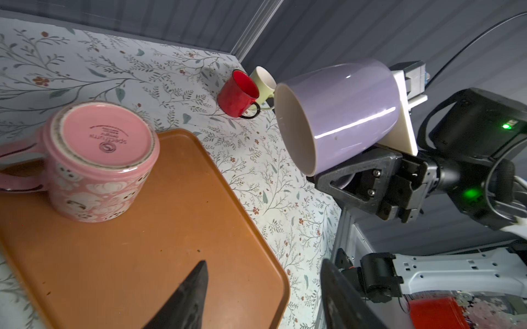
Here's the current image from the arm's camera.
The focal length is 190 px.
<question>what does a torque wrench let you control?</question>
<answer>How tightly a fastener is tightened</answer>
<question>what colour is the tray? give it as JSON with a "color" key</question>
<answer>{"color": "orange"}</answer>
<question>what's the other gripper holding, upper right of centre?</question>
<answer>It's holding a lilac mug.</answer>
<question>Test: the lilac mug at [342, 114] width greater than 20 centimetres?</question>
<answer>no</answer>
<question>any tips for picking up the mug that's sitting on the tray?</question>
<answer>Grip gently, it may be breakable</answer>
